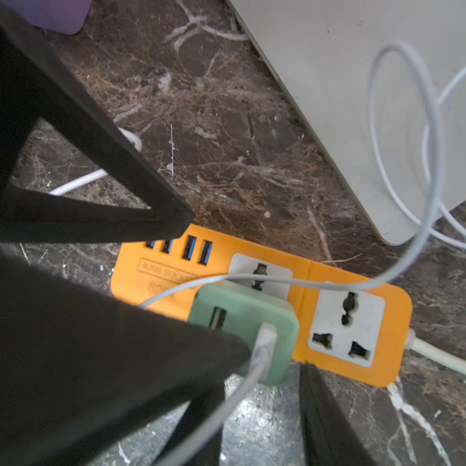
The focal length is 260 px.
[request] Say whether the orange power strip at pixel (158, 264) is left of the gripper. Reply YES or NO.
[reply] YES
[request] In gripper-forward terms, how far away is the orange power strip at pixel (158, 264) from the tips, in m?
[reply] In the pointing direction, the distance still to close between the jaws and the orange power strip at pixel (158, 264) is 0.06 metres.
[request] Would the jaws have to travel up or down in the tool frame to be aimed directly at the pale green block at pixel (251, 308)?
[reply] To aim directly at the pale green block at pixel (251, 308), the end effector must shift, in its own frame, up.
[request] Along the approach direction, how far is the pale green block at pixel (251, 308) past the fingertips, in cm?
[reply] Moving straight along its axis, the tool tip reaches the level of the pale green block at pixel (251, 308) after 1 centimetre.
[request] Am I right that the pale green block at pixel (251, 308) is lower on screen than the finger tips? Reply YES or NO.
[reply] NO.
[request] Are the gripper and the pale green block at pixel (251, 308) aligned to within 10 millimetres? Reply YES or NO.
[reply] NO
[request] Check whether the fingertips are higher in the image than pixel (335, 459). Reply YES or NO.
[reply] YES.
